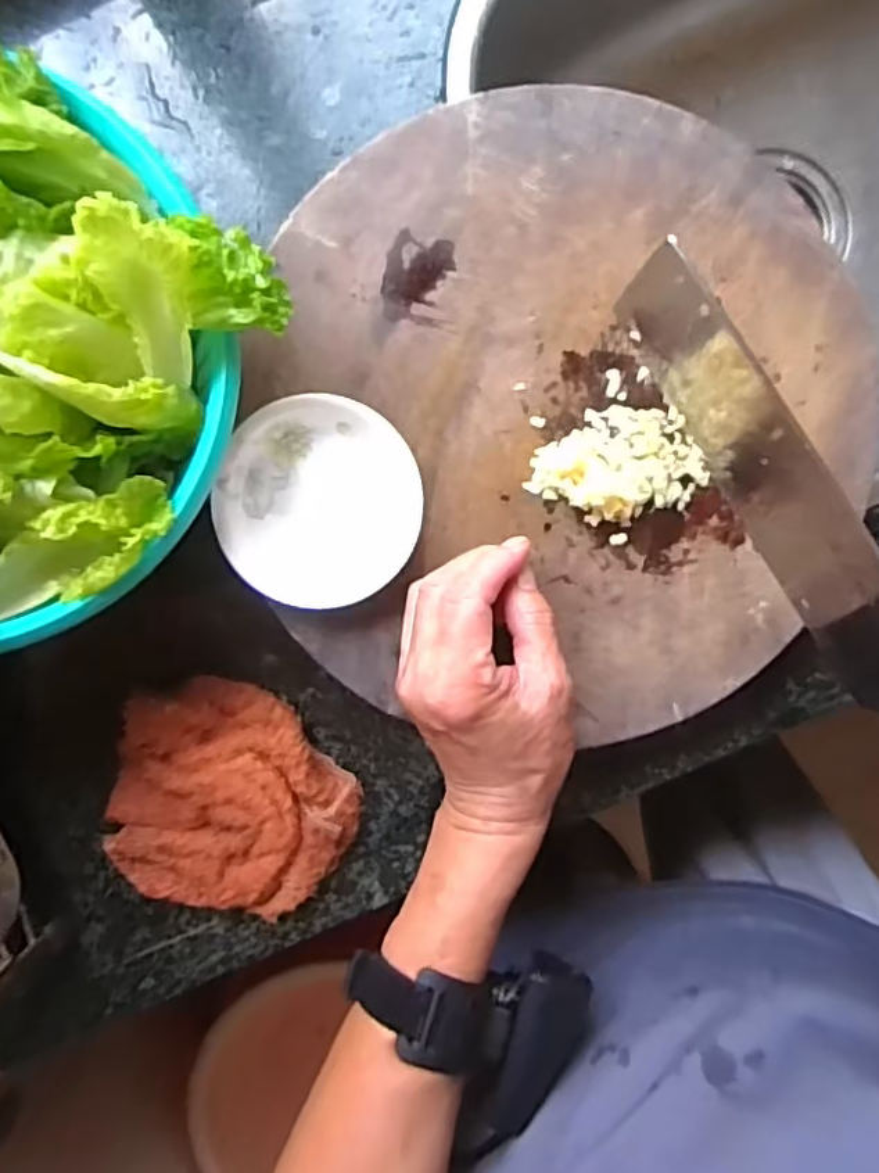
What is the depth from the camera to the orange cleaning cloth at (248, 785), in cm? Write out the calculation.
Opposite edges: (106, 804), (362, 804)
Physical size parallel to the image plane: about 13.9 cm
Size in pixels = 362 - 106 = 256 px
Focal length: about 800 px
Distance = focal length * physical size / size in pixels = 800 * 13.9 / 256 = 43.4 cm
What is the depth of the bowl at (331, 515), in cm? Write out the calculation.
Opposite edges: (317, 393), (317, 611)
Physical size parallel to the image plane: about 10.3 cm
Size in pixels = 611 - 393 = 218 px
Distance = focal length * physical size / size in pixels = 800 * 10.3 / 218 = 37.8 cm
